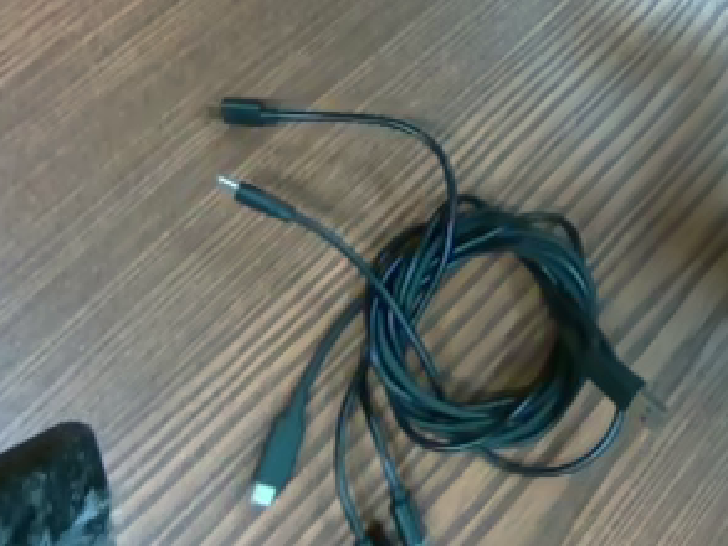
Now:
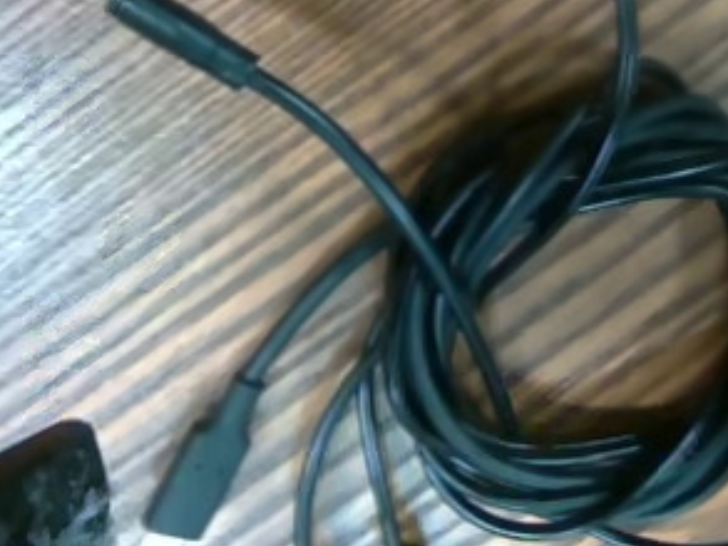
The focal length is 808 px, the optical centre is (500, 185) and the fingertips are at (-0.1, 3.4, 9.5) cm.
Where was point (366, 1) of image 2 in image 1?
[335, 195]
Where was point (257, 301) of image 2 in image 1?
[300, 350]
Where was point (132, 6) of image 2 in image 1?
[244, 192]
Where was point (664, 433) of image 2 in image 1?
[528, 392]
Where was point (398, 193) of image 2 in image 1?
[365, 262]
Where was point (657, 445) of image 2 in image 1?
[523, 396]
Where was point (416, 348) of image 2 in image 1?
[385, 347]
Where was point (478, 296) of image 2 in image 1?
[412, 322]
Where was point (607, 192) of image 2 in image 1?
[458, 252]
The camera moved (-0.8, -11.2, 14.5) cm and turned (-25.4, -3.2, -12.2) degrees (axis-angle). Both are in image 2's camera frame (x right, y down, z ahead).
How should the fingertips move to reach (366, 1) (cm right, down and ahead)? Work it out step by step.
In image 1: (335, 195)
Lens distortion: small
Without the rotation = (335, 195) rotated by (25.4, 3.2, 12.2) degrees = (409, -218)
Parallax in y = -218 - 1 = -219 px
Pixels from centre = -218 - 185 = -403 px
Depth = (focal length * move down - pixels from centre * move ahead) / parallax = (808 * (-11.2) - (-403) * 14.5) / (-219) = (-9049.6 - (-5843.5)) / (-219) = -3206.1 / (-219) = 14.6 cm
Right of the camera = (x - centre x) * depth / focal length = (366 - 500) * 14.6 / 808 = -2.4 cm
Down from the camera = (y - centre y) * depth / focal length = (1 - 185) * 14.6 / 808 = -3.3 cm
Offset = (right, down, depth) - fingertips = (-2.4, -3.3, 14.6) - (-0.1, 3.4, 9.5) = (-2.3, -6.7, 5.1) cm
Between the fingers? no
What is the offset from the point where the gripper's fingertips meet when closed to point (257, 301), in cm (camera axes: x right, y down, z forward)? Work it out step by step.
In image 1: (300, 350)
Lens distortion: small
Without the rotation = (300, 350) rotated by (25.4, 3.2, 12.2) degrees = (353, -54)
Parallax in y = -54 - 301 = -355 px
Pixels from centre = -54 - 185 = -239 px
Depth = (focal length * move down - pixels from centre * move ahead) / parallax = (808 * (-11.2) - (-239) * 14.5) / (-355) = (-9049.6 - (-3465.5)) / (-355) = -5584.1 / (-355) = 15.7 cm
Right of the camera = (x - centre x) * depth / focal length = (257 - 500) * 15.7 / 808 = -4.7 cm
Down from the camera = (y - centre y) * depth / focal length = (301 - 185) * 15.7 / 808 = 2.3 cm
Offset = (right, down, depth) - fingertips = (-4.7, 2.3, 15.7) - (-0.1, 3.4, 9.5) = (-4.6, -1.1, 6.2) cm
Between the fingers? no
